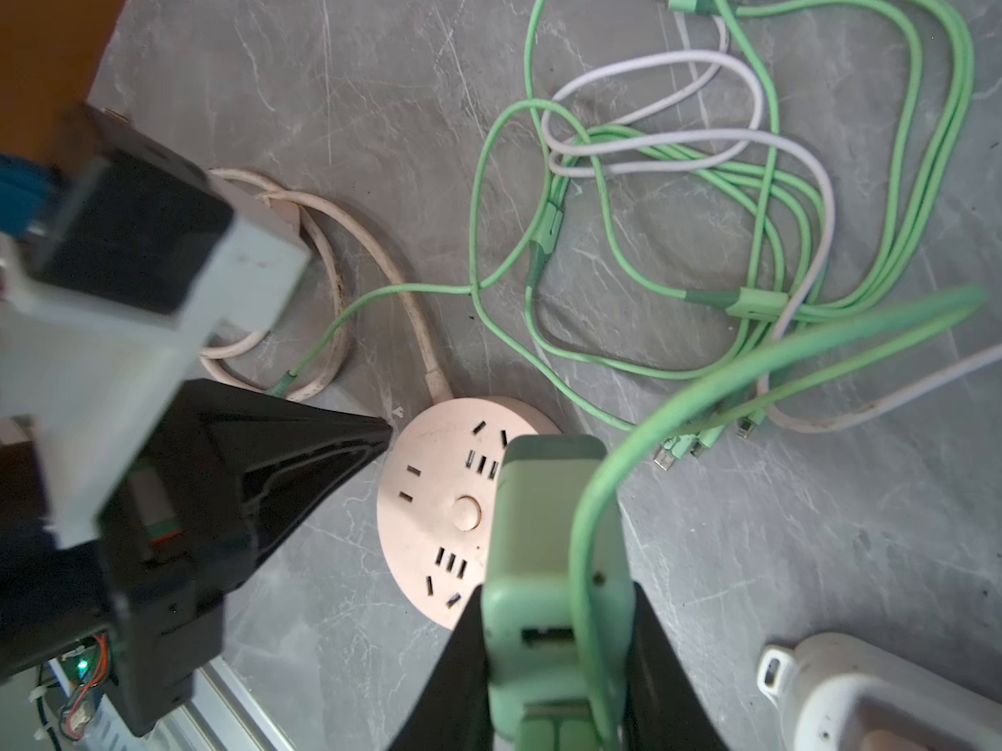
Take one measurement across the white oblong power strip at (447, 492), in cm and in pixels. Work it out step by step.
Actual span ≈ 9.9 cm
Opposite edges: (400, 587), (496, 397)
Span in the image = √((496 − 400)² + (587 − 397)²) = 213 px
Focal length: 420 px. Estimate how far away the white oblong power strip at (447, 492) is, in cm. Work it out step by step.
Depth = focal length × actual span ÷ span in the image = 420 × 9.9 ÷ 213 = 19.5 cm
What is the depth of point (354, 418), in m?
0.193
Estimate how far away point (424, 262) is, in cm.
24.4
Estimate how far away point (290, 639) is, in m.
0.258
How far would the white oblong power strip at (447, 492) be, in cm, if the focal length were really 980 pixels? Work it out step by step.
Depth = focal length × actual span ÷ span in the image = 980 × 9.9 ÷ 213 = 45.5 cm
